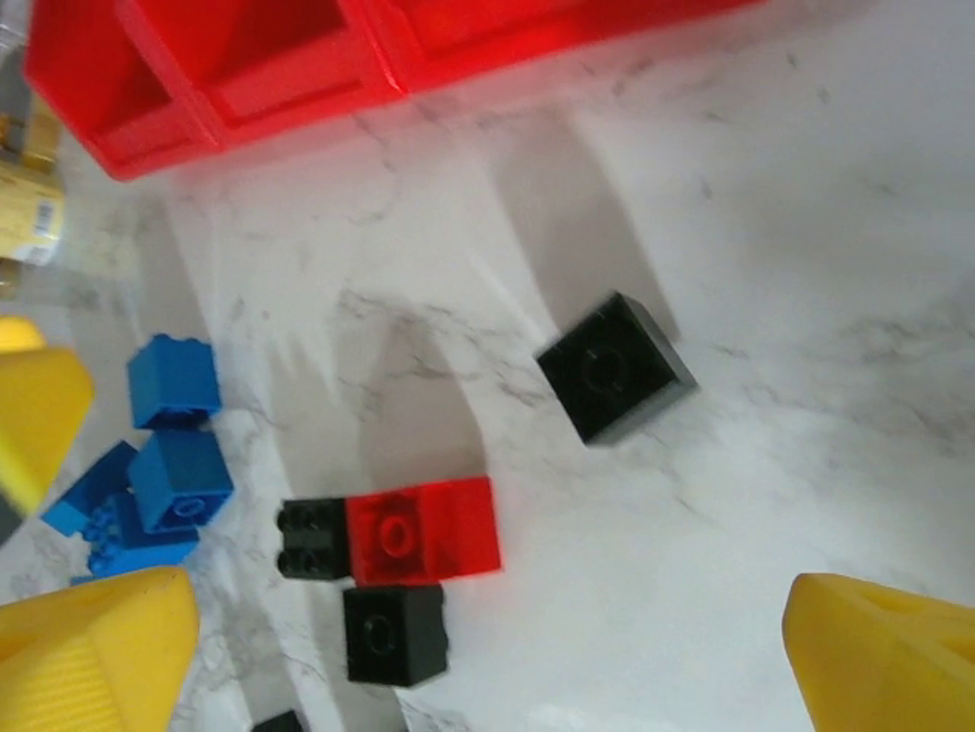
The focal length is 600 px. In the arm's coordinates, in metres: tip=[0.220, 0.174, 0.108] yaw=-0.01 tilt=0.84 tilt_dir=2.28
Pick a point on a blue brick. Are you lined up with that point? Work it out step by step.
Blue brick: pixel (174, 392)
Spot straight below the gripper: (692, 544)
Gap right in the picture ≈ -0.243 m
Gap up in the picture ≈ 0.059 m
Picture right, in the arm's axes = (cos(yaw), sin(yaw)) = (cos(-0.01), sin(-0.01)) = (1.000, -0.010)
Picture up, in the arm's axes = (-sin(yaw), cos(yaw)) = (0.010, 1.000)
Move = gap right · picture right + gap up · picture up = -0.243 · (1.000, -0.010) + 0.059 · (0.010, 1.000) = (-0.242, 0.061) m
Goal = tip + move = (0.220, 0.174) + (-0.242, 0.061) = (-0.022, 0.235) m
Length of the move = √((-0.242)² + 0.061²) = 0.250 m
Lined up (within 0.02 m)? 0.250 ≥ 0.02, so no
